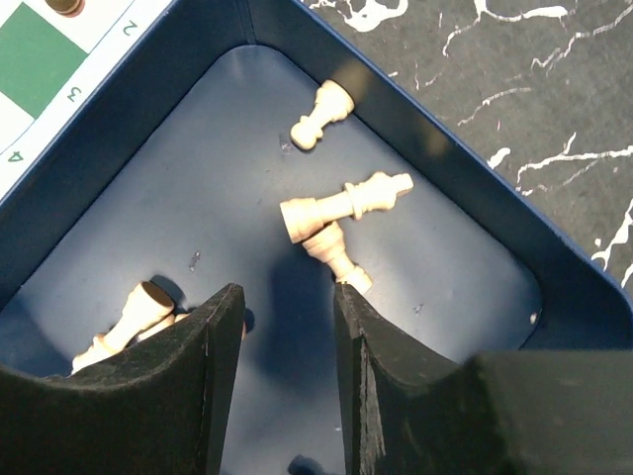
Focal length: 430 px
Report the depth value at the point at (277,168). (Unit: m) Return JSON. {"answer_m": 0.186}
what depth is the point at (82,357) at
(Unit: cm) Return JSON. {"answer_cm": 17.2}
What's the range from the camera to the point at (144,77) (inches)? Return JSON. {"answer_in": 5.7}
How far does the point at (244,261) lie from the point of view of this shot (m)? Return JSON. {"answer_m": 0.186}
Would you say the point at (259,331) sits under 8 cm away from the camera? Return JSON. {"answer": false}
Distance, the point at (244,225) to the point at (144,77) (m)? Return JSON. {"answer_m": 0.069}
